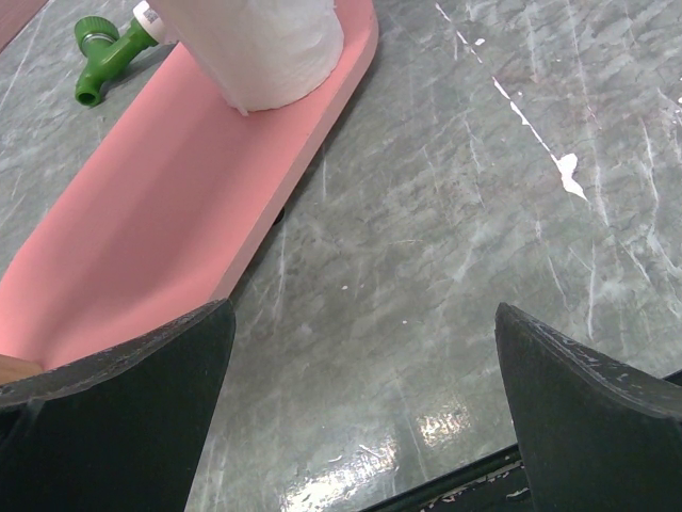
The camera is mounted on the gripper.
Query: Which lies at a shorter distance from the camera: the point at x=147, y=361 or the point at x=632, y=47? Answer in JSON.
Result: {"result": "point at x=147, y=361"}
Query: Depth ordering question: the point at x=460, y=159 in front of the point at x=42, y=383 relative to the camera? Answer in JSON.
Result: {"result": false}
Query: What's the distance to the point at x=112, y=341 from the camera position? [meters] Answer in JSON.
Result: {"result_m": 0.291}
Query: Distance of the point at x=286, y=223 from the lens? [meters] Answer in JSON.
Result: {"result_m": 0.322}
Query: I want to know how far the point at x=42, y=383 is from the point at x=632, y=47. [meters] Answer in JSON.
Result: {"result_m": 0.354}
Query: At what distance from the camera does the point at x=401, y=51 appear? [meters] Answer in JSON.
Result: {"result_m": 0.355}
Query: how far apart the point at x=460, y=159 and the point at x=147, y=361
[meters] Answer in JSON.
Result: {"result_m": 0.244}
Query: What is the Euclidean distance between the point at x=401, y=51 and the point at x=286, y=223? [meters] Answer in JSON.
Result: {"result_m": 0.164}
